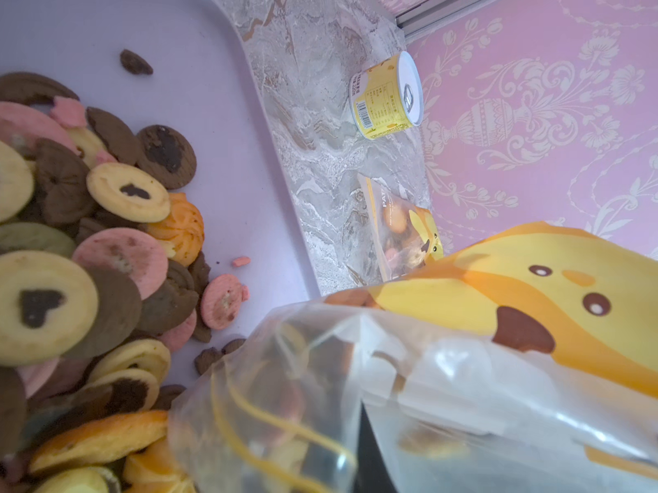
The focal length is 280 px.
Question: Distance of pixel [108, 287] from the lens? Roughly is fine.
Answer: Estimated at 108 mm.

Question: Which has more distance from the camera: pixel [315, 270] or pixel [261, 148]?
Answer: The more distant is pixel [315, 270].

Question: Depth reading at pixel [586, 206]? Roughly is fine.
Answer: It's 474 mm away.

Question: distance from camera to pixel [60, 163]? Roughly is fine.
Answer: Around 107 mm.

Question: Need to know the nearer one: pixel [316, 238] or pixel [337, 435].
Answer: The closer one is pixel [337, 435].

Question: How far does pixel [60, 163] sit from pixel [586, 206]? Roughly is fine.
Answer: approx 674 mm

